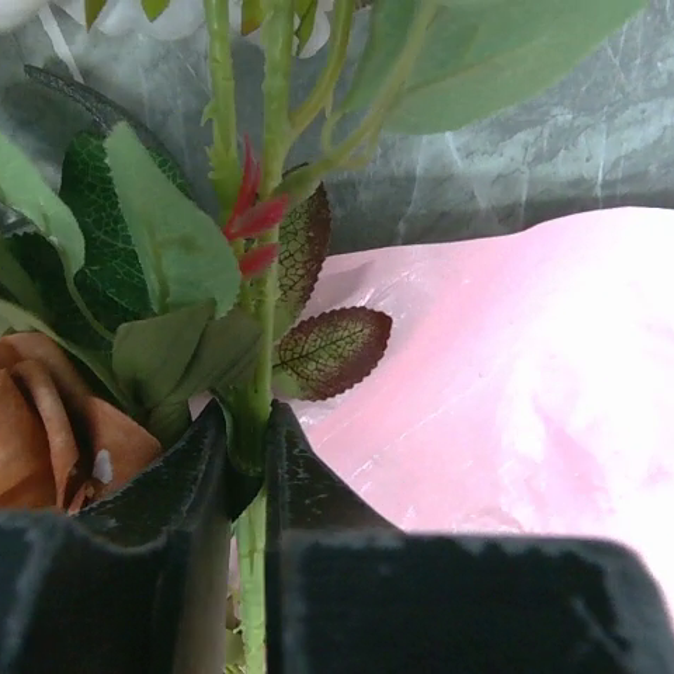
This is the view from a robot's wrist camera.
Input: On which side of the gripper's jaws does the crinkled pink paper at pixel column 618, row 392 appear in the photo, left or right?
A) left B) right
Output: B
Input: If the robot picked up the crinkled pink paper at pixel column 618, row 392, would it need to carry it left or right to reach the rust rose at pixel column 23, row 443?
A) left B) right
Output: A
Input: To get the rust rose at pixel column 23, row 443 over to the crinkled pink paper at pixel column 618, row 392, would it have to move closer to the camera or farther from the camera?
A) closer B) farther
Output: B
